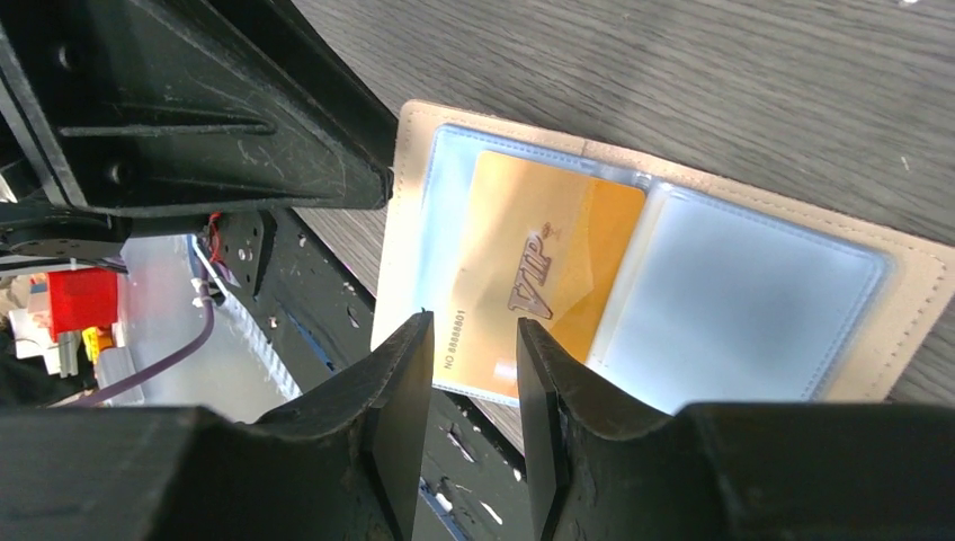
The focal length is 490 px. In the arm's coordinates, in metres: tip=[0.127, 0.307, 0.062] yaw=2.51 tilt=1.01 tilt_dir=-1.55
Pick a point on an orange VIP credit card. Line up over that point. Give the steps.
Orange VIP credit card: at (529, 265)
Spot straight below the gripper: (560, 304)
Offset right in the image ≈ 0.001 m
Offset up in the image ≈ 0.017 m
Image right, in the arm's axes = (cos(yaw), sin(yaw)) = (cos(2.51), sin(2.51)) = (-0.807, 0.590)
Image up, in the arm's axes = (-sin(yaw), cos(yaw)) = (-0.590, -0.807)
Move = offset right · image right + offset up · image up = 0.001 · (-0.807, 0.590) + 0.017 · (-0.590, -0.807) = (-0.011, -0.013) m
Goal = tip + move = (0.127, 0.307) + (-0.011, -0.013) = (0.116, 0.294) m
Distance to move = √((-0.011)² + (-0.013)²) = 0.017 m
Lined up already (within 0.02 m)? 0.017 < 0.02, so yes
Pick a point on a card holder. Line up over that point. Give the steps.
Card holder: at (915, 282)
Spot straight below the gripper: (560, 304)
Offset right in the image ≈ 0.100 m
Offset up in the image ≈ 0.020 m
Image right, in the arm's axes = (cos(yaw), sin(yaw)) = (cos(2.51), sin(2.51)) = (-0.807, 0.590)
Image up, in the arm's axes = (-sin(yaw), cos(yaw)) = (-0.590, -0.807)
Move = offset right · image right + offset up · image up = 0.100 · (-0.807, 0.590) + 0.020 · (-0.590, -0.807) = (-0.093, 0.043) m
Goal = tip + move = (0.127, 0.307) + (-0.093, 0.043) = (0.034, 0.350) m
Distance to move = √((-0.093)² + 0.043²) = 0.102 m
Lined up already (within 0.02 m)? 0.102 ≥ 0.02, so no
